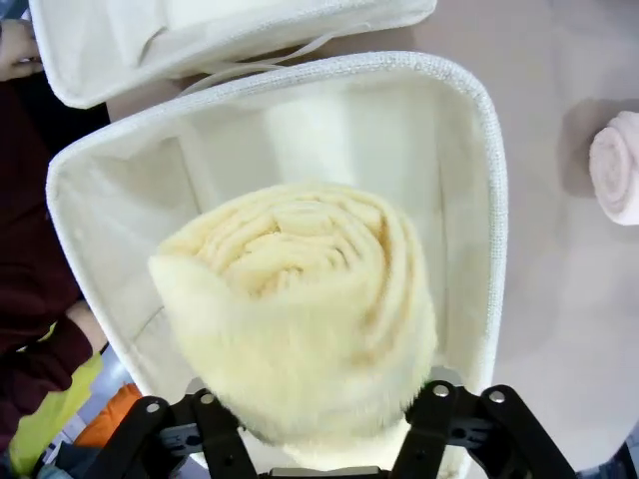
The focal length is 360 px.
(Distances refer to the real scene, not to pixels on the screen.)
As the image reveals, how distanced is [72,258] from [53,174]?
0.053 m

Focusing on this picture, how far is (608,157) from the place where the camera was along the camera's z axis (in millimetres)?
184

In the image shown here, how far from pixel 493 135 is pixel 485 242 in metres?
0.043

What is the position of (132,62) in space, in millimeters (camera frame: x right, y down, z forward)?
(-133, -130, 211)

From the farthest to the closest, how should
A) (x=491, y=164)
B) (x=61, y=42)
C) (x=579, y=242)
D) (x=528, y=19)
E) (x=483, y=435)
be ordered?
1. (x=579, y=242)
2. (x=528, y=19)
3. (x=61, y=42)
4. (x=491, y=164)
5. (x=483, y=435)

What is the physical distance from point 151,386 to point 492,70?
0.314 m

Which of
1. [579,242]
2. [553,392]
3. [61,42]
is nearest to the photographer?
[61,42]

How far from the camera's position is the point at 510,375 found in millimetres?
321

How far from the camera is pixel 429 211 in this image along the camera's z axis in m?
0.252

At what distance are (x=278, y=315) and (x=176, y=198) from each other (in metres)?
0.207

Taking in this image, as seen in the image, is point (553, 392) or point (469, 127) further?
point (553, 392)

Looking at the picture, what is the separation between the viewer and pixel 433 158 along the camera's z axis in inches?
9.26

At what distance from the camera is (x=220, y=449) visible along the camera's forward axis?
0.262ft

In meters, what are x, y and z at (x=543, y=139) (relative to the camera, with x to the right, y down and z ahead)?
(0.163, -0.077, 0.220)

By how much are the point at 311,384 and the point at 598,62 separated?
0.927 ft

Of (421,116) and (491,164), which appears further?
(421,116)

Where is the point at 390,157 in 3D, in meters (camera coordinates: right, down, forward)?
(0.050, -0.061, 0.244)

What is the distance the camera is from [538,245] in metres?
0.256

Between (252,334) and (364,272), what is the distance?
0.035 m

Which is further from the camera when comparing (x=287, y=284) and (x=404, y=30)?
(x=404, y=30)

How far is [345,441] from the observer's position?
9.5 centimetres

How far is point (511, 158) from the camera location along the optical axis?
232 mm

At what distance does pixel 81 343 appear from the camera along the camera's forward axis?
0.410 meters
